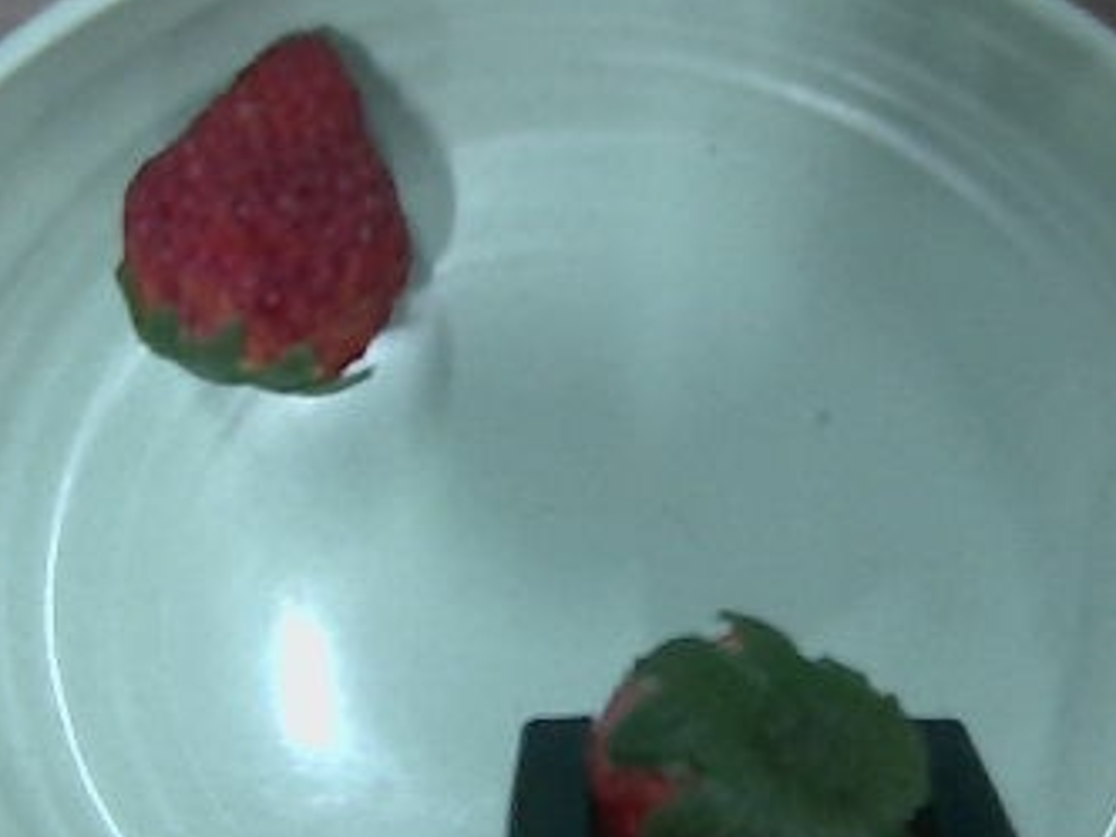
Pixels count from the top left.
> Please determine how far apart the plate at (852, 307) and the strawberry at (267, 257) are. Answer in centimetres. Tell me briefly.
The strawberry at (267, 257) lies at a distance from the plate at (852, 307) of about 6.8 centimetres.
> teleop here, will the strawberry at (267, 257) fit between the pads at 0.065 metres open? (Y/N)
Y.
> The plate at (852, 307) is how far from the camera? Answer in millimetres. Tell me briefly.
Seen from the camera, the plate at (852, 307) lies at a depth of 186 millimetres.
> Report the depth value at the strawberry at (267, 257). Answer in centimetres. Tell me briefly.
Looking through the camera, the strawberry at (267, 257) is about 16.3 centimetres away.
